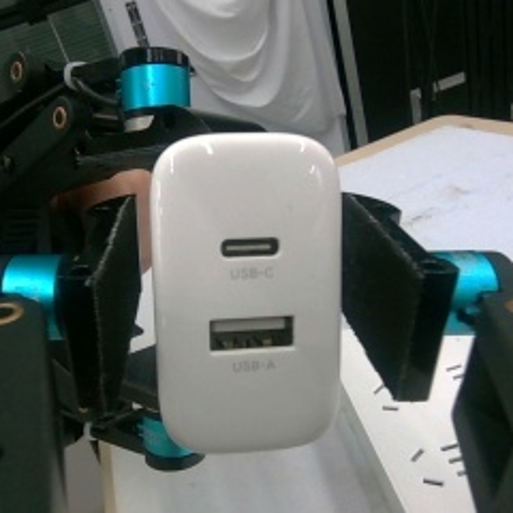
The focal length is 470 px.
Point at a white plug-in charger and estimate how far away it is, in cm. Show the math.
Pixel: (246, 223)
Edge pixels: (246, 133), (246, 449)
Span in the image = 449 − 133 = 316 px
Real span ≈ 6.1 cm
Distance from the camera = focal length × real span / span in the image = 470 × 6.1 / 316 = 9.1 cm
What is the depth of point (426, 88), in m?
1.11
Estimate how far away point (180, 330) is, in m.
0.09
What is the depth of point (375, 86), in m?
1.63
